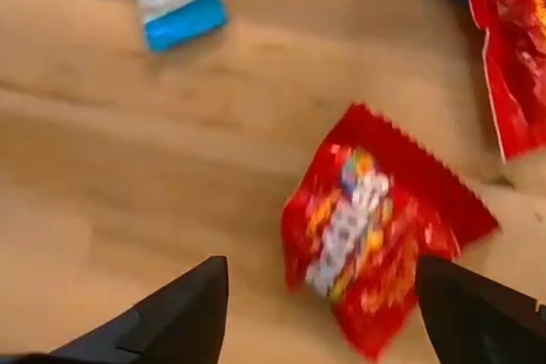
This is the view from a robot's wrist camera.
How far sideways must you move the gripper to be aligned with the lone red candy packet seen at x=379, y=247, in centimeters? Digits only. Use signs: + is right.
2.4

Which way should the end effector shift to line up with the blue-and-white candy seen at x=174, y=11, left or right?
left

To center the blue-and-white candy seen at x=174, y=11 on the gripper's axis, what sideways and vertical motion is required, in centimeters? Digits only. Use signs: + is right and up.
(-5.9, 7.2)

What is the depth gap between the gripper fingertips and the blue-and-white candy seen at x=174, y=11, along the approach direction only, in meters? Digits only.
0.084

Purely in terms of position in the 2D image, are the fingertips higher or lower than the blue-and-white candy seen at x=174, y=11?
Lower.

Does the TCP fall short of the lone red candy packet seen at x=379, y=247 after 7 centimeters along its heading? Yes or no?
No.

